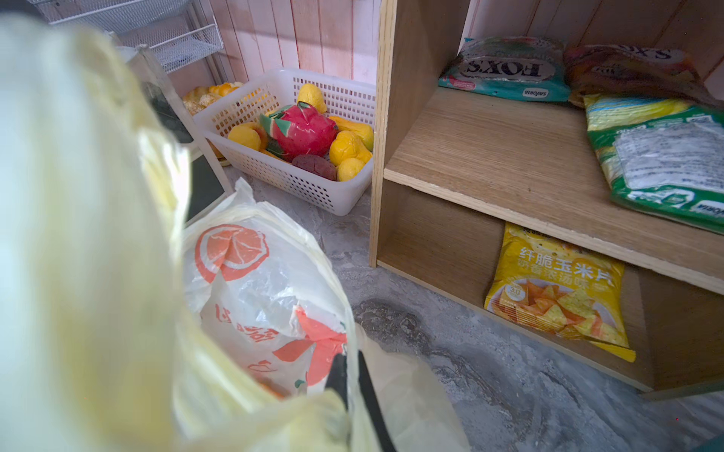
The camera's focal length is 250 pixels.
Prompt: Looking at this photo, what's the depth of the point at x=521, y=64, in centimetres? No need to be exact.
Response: approx. 29 cm

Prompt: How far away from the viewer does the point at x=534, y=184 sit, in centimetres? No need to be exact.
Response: approx. 21 cm

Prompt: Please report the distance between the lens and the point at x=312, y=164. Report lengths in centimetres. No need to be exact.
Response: approx. 41 cm

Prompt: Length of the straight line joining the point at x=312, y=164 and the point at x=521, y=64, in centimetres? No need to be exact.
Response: approx. 29 cm

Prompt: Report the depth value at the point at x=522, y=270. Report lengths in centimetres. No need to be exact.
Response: approx. 31 cm

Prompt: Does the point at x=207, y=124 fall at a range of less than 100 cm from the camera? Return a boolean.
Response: true

